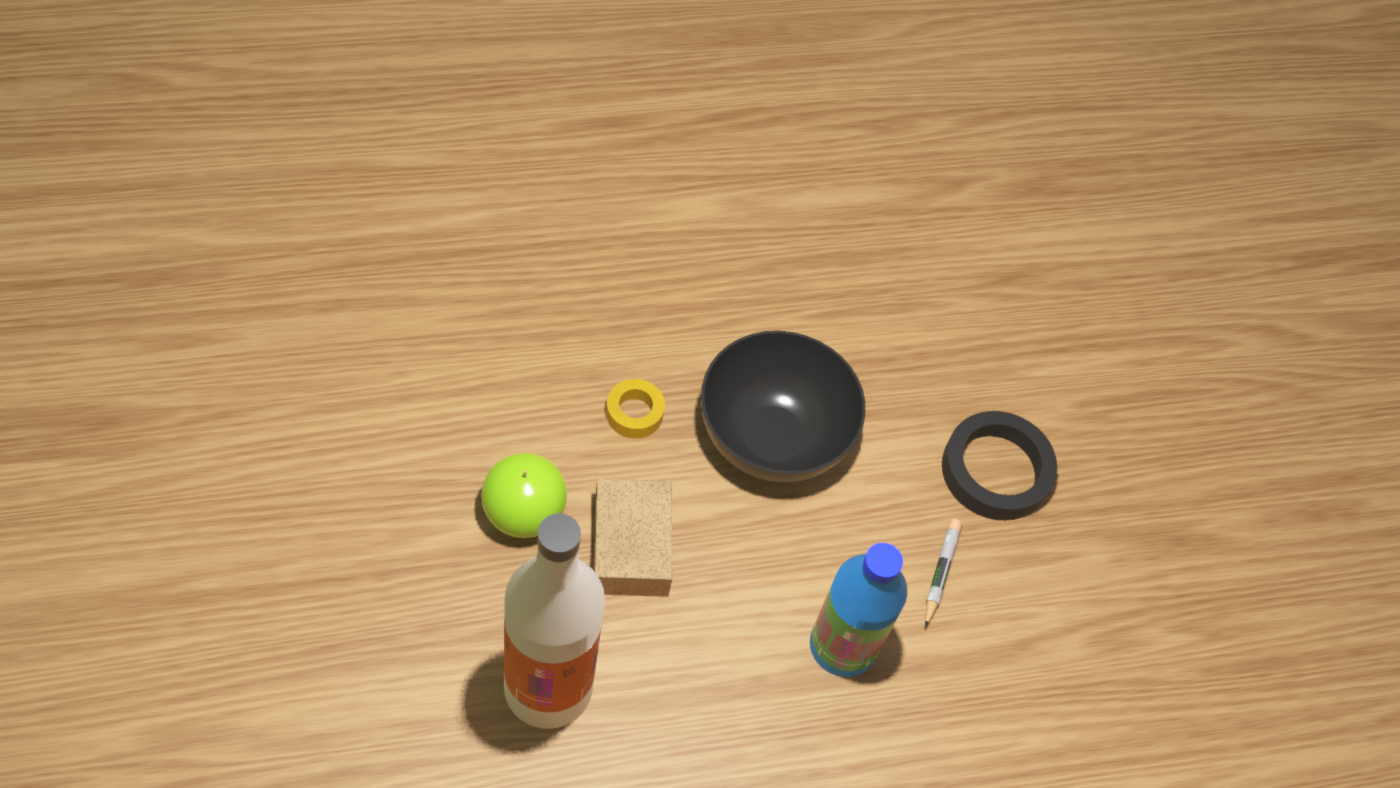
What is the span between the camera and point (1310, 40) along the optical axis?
1.879m

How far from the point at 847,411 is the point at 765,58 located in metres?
0.477

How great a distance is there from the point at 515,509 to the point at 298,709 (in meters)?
0.246

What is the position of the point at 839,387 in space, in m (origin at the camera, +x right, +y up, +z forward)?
(0.132, 0.006, 1.513)

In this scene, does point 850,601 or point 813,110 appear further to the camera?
point 813,110

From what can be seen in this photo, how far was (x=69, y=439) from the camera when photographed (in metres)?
1.443

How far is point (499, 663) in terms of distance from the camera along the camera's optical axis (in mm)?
1377

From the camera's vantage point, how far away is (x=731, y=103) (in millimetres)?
1733

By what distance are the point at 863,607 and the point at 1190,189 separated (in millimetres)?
720

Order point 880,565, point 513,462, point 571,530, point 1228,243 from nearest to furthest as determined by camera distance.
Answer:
point 571,530 < point 880,565 < point 513,462 < point 1228,243

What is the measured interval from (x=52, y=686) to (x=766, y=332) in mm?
695

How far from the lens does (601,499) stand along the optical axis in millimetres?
1426

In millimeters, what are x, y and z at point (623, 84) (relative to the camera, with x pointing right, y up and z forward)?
(-83, 336, 1730)

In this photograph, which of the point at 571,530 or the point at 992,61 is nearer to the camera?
the point at 571,530

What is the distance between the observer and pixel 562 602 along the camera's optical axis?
1.169 metres

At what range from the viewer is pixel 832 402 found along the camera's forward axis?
1.520m

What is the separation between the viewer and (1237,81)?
1.832 metres
